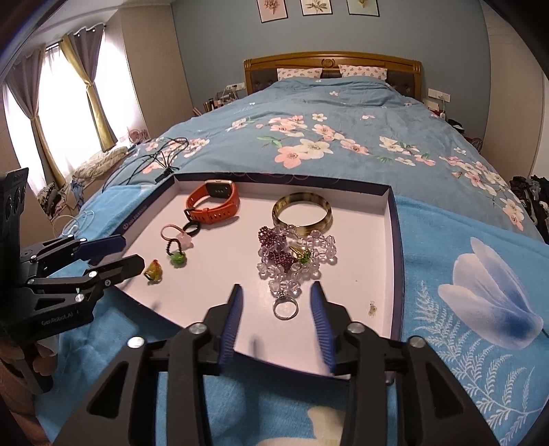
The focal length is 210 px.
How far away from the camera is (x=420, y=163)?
45.6 centimetres

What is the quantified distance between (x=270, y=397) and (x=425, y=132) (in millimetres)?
1016

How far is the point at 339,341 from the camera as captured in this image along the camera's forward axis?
71 mm

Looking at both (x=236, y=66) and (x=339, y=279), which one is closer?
(x=339, y=279)

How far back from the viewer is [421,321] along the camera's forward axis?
0.400 feet

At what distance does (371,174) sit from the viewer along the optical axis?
0.39m

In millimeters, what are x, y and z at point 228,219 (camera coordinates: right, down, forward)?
(-53, -21, 232)

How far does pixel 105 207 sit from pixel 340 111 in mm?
1025

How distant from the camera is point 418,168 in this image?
43.0 centimetres

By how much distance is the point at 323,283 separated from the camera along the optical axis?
161mm

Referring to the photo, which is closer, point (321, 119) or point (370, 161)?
point (370, 161)

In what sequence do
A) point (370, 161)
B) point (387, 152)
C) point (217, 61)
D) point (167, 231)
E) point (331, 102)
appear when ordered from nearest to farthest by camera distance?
point (167, 231), point (370, 161), point (387, 152), point (331, 102), point (217, 61)

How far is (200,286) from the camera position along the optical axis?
17.3 centimetres

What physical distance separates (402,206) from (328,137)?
1.375ft

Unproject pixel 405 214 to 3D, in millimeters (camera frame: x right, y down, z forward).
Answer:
(140, -25, 195)

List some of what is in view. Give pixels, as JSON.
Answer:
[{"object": "silver ring", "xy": [284, 308]}, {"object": "bangle", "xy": [302, 212]}, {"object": "tangled crystal bead strands", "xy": [295, 257]}]

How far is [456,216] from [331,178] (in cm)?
16.4

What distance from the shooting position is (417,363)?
51mm
